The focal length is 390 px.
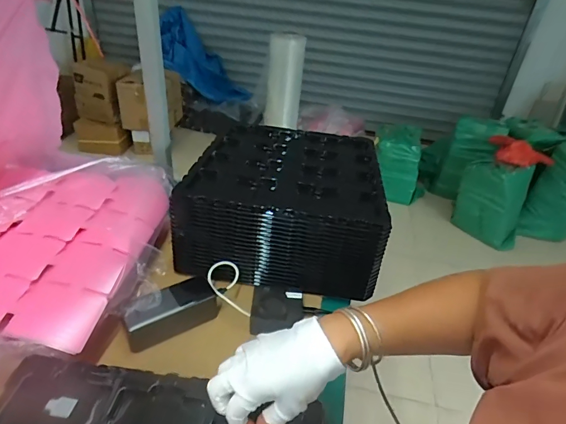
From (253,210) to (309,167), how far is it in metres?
0.197

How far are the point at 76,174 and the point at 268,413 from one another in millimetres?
542

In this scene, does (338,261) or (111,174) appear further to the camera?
(111,174)

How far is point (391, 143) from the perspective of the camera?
237.3cm

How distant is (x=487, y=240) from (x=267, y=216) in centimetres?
201.7

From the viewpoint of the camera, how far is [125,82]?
2.284m

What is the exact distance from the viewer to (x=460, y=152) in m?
2.572

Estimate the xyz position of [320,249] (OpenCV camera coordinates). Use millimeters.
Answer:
(59, 59, 607)

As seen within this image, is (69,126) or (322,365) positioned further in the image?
(69,126)

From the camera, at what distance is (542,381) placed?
245 mm

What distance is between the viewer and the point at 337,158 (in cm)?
76.1

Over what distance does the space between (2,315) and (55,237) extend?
0.135 meters

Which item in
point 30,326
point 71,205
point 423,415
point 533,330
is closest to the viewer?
point 533,330

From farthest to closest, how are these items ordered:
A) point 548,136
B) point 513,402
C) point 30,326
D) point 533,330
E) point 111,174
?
point 548,136, point 111,174, point 30,326, point 533,330, point 513,402

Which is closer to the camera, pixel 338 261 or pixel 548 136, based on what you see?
pixel 338 261

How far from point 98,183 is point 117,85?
1897mm

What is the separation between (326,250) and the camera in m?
0.606

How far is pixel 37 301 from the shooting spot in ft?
1.585

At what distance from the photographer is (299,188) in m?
0.654

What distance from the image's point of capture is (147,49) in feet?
2.182

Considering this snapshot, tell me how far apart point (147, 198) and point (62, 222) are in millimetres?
145

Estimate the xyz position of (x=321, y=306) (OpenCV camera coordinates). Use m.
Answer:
(0.065, 0.160, 0.655)

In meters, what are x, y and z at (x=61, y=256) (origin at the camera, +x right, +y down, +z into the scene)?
(-0.312, 0.062, 0.543)
